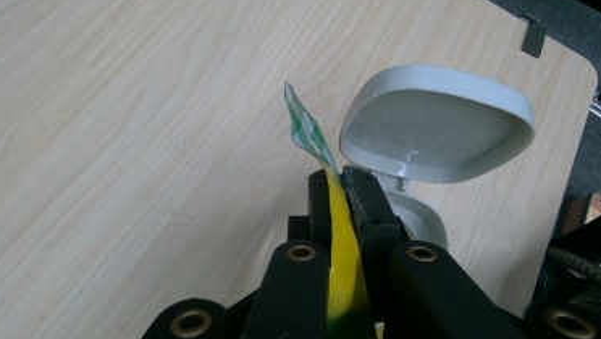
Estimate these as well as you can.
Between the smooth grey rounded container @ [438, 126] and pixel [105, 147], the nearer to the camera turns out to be the smooth grey rounded container @ [438, 126].
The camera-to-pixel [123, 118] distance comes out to 29 centimeters.
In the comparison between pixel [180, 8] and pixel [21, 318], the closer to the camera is pixel [21, 318].
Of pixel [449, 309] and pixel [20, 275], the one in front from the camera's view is pixel [449, 309].
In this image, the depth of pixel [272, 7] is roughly 34 centimeters.
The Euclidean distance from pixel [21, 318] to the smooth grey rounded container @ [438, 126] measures 29 centimeters.
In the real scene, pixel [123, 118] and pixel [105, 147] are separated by 3 centimeters, point to point.
